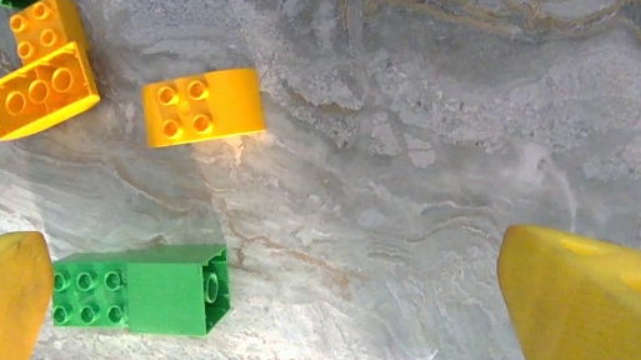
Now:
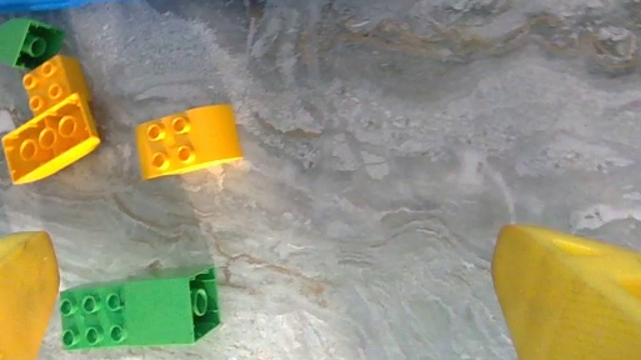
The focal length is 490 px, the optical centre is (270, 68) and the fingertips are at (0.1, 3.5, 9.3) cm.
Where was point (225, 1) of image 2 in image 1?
out of view
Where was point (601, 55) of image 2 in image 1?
out of view
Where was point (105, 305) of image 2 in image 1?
[103, 283]
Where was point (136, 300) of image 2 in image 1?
[139, 282]
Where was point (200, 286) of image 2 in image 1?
[212, 270]
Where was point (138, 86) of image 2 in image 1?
[145, 38]
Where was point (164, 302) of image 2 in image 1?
[172, 287]
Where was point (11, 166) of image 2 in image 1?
out of view
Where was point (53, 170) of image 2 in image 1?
[43, 127]
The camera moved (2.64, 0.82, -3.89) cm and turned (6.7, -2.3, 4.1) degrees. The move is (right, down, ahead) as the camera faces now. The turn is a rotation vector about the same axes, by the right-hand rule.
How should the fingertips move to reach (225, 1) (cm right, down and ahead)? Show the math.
In image 1: out of view, so can't triangulate
Estimated depth ~ 29.8 cm
Right of the camera = (x - centre x) * depth / focal length = (225 - 270) * 29.8 / 490 = -2.7 cm
Down from the camera = (y - centre y) * depth / focal length = (1 - 68) * 29.8 / 490 = -4.1 cm
Offset = (right, down, depth) - fingertips = (-2.7, -4.1, 29.8) - (0.1, 3.5, 9.3) = (-2.8, -7.6, 20.5) cm
Between the fingers? no
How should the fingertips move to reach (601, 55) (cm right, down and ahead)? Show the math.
In image 1: out of view, so can't triangulate
Estimated depth ~ 22.7 cm
Right of the camera ~ 15.6 cm
Down from the camera ~ -0.6 cm
Offset = (right, down, depth) - fingertips = (15.6, -0.6, 22.7) - (0.1, 3.5, 9.3) = (15.5, -4.1, 13.4) cm
Between the fingers? no
